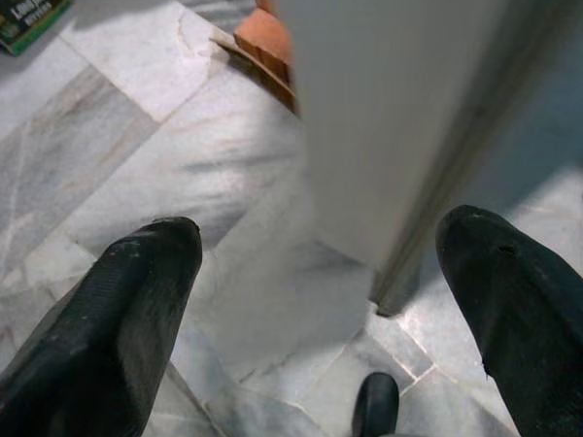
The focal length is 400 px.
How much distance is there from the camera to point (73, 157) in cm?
88.3

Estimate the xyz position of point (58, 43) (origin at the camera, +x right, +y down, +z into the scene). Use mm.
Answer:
(-597, -450, 1006)

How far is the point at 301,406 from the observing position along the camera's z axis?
0.635 metres

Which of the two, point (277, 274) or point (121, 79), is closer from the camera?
point (277, 274)

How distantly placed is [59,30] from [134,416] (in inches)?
48.50

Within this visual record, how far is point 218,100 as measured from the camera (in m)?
0.871

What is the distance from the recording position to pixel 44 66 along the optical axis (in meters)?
0.986

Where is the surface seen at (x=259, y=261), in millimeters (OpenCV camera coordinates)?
(-58, 81, 729)

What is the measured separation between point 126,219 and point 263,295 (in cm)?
33.4

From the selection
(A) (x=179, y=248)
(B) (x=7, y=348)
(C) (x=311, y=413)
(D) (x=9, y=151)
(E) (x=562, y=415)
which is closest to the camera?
(E) (x=562, y=415)

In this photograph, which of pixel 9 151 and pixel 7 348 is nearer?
pixel 7 348

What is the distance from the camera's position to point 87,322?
59 mm

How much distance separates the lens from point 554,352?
2.41 inches

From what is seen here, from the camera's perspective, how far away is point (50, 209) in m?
0.849

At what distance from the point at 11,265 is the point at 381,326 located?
752 millimetres

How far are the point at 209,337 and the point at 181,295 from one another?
64.7cm

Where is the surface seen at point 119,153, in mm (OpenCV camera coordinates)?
(-379, -142, 867)

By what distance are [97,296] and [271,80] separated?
85.8cm

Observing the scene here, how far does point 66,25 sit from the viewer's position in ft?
3.362

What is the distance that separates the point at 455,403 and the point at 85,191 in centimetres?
81.3

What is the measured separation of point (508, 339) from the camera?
0.237ft

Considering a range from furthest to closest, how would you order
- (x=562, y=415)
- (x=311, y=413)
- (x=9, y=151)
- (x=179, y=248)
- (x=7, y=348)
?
(x=9, y=151) > (x=7, y=348) > (x=311, y=413) > (x=179, y=248) > (x=562, y=415)
